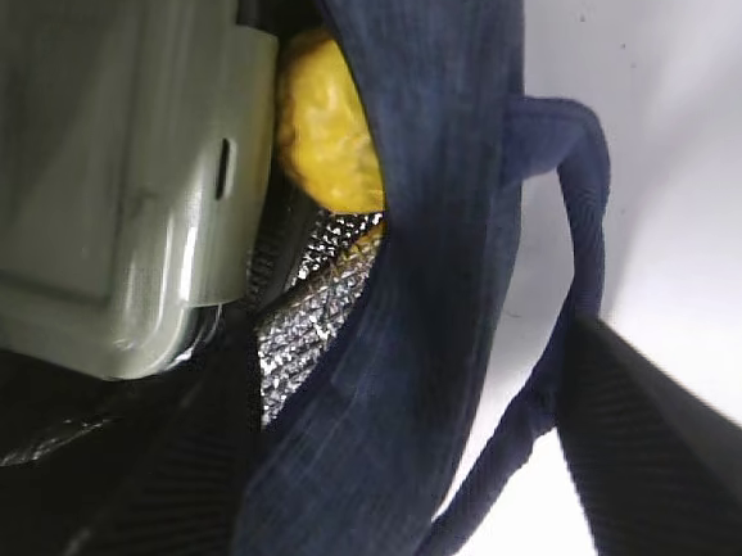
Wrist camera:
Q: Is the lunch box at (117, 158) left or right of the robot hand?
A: left
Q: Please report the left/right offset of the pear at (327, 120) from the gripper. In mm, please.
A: 24 mm to the left
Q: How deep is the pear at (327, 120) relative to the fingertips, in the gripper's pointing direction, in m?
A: 0.104 m
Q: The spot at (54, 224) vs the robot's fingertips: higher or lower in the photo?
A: higher
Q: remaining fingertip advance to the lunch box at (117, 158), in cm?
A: 8.2 cm
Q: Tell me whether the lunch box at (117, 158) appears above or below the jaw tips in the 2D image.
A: above
